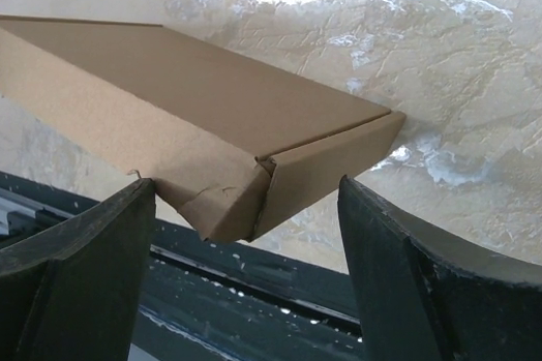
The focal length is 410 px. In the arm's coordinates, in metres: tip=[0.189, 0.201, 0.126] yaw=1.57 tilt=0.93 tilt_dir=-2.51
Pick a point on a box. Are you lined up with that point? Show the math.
Box: at (243, 142)
Spot straight below the gripper: (246, 186)
Gap right in the image ≈ 0.008 m
Gap up in the image ≈ 0.019 m
Image right, in the arm's axes = (cos(yaw), sin(yaw)) = (cos(1.57), sin(1.57)) = (0.001, 1.000)
Image up, in the arm's axes = (-sin(yaw), cos(yaw)) = (-1.000, 0.001)
Move = gap right · image right + gap up · image up = 0.008 · (0.001, 1.000) + 0.019 · (-1.000, 0.001) = (-0.019, 0.008) m
New position = tip + move = (0.189, 0.201) + (-0.019, 0.008) = (0.170, 0.209) m
Length of the move = √((-0.019)² + 0.008²) = 0.021 m
Lined up (within 0.02 m)? 0.021 ≥ 0.02, so no
